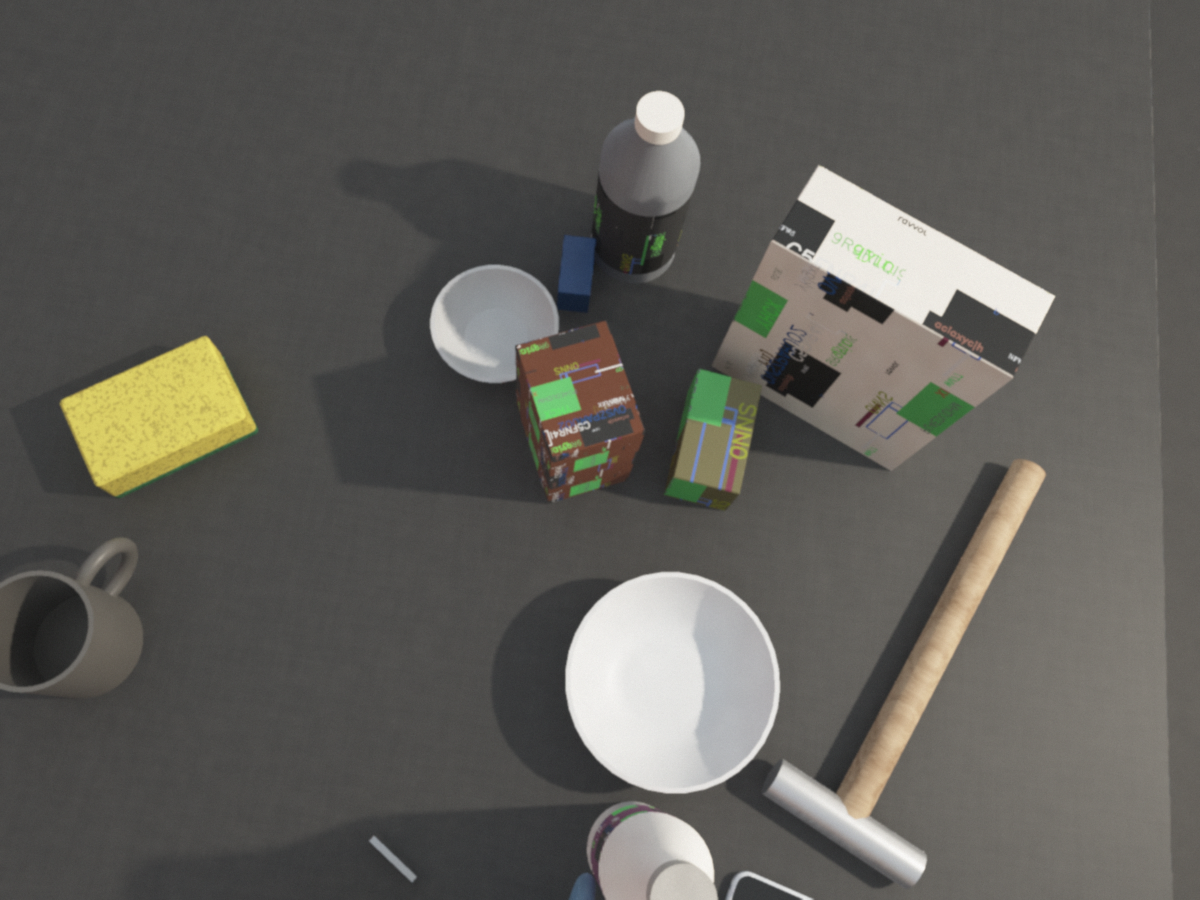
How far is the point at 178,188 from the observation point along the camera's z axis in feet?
2.548

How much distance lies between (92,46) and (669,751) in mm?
716

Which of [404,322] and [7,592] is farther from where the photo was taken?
[404,322]

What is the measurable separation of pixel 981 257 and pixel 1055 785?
0.376 metres

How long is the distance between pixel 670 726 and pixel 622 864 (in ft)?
0.583

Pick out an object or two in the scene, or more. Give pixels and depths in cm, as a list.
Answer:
- bottle [644,190]: 66.0 cm
- bowl [490,320]: 75.9 cm

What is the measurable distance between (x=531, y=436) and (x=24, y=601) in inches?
13.53

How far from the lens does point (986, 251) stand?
0.810 meters

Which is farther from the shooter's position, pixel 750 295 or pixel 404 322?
pixel 404 322

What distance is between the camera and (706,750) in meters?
0.667

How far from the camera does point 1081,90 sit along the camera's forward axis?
0.863 m

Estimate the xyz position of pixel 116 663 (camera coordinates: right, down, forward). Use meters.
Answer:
(-0.313, 0.138, 0.643)

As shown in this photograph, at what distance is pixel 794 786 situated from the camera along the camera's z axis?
654 millimetres

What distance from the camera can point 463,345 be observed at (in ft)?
2.461

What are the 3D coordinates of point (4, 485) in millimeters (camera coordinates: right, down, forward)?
(-420, 25, 701)

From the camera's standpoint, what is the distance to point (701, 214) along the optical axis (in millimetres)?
802

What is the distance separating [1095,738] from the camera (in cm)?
70.3

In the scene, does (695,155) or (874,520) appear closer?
(695,155)
